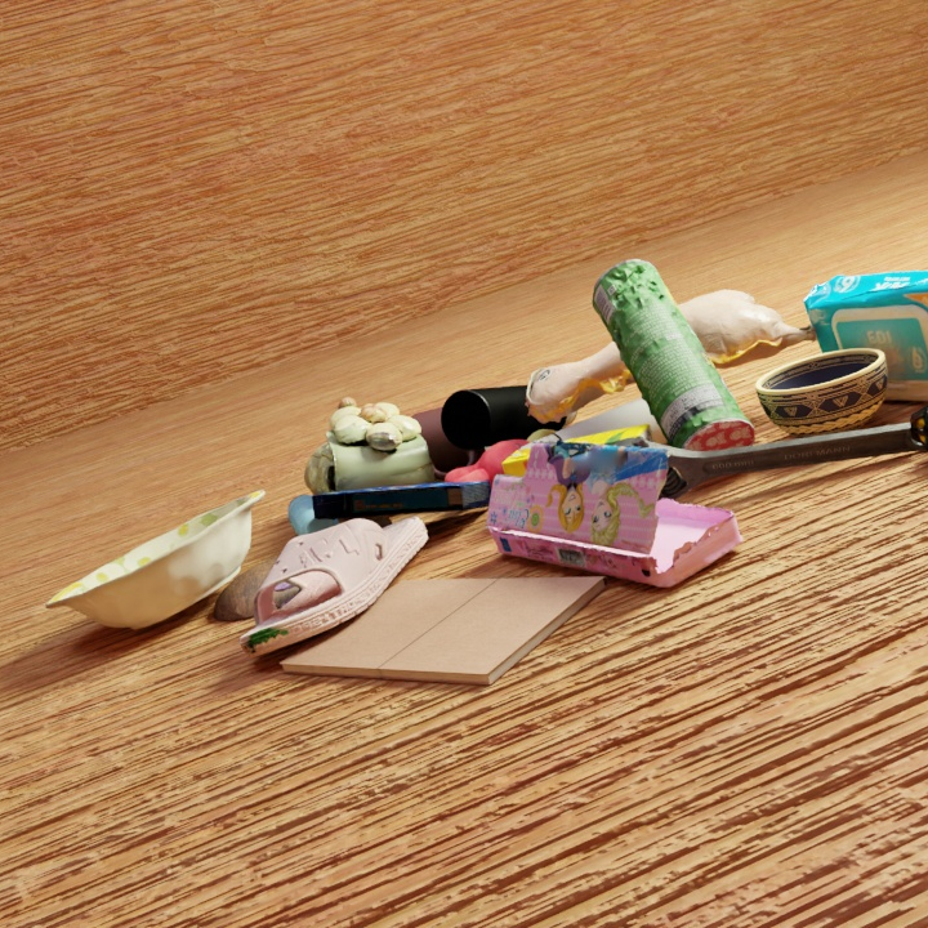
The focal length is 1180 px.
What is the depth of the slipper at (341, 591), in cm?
98.0
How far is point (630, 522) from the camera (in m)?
0.86
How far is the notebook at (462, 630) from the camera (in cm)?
86.3
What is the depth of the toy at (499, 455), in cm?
118.7
